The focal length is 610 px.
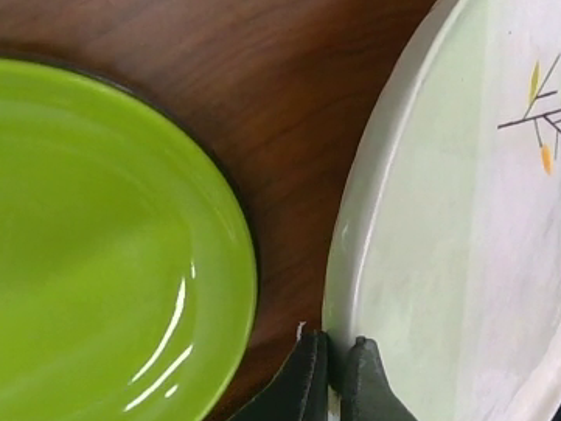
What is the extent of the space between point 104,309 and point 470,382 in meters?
0.13

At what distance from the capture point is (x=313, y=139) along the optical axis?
0.746ft

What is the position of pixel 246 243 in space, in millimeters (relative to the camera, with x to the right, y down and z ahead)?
(-11, 11, 209)

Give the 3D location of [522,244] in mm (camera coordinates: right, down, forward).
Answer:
(83, 12, 199)

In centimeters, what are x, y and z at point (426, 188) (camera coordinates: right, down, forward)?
(3.8, -0.6, 15.5)

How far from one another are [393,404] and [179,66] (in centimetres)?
14.4

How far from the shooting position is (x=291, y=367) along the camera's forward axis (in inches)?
4.57

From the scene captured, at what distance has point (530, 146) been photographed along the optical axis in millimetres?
187

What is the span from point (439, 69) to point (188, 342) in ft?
0.43

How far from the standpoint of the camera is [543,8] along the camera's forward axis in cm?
17.4

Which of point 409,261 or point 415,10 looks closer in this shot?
point 409,261

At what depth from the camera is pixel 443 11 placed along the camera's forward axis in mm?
137

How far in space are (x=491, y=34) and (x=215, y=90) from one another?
0.09 metres

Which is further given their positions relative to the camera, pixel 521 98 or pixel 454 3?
pixel 521 98

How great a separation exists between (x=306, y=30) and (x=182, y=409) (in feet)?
0.47

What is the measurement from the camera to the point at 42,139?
18.6 centimetres

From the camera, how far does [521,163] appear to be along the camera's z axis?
186mm

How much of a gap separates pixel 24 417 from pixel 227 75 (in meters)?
0.14

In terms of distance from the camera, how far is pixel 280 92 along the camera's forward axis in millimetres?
218

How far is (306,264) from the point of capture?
0.25m

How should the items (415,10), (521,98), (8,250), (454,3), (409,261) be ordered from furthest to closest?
(415,10) > (8,250) > (521,98) > (409,261) > (454,3)

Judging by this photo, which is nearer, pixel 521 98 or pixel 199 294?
pixel 521 98

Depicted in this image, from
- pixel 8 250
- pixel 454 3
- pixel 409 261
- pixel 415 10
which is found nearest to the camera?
pixel 454 3
